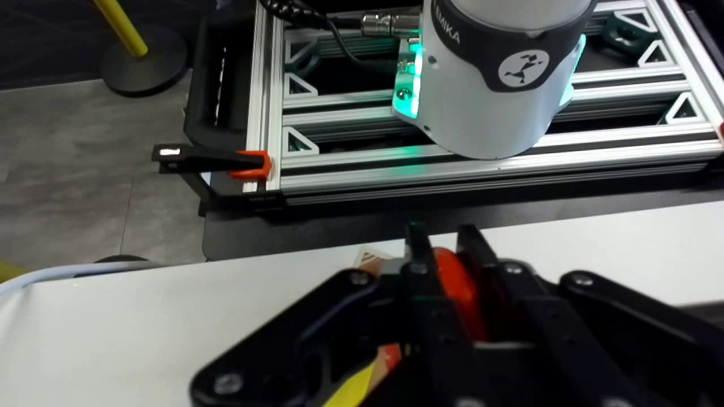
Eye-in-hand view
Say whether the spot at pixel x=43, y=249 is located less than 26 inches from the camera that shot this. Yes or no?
No.
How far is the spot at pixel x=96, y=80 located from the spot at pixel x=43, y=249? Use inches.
About 28.1 inches.
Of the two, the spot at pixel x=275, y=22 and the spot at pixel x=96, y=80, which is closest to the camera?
The spot at pixel x=275, y=22.
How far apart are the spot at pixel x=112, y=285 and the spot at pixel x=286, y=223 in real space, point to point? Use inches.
About 6.5 inches.
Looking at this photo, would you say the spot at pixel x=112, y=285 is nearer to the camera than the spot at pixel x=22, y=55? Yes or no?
Yes.
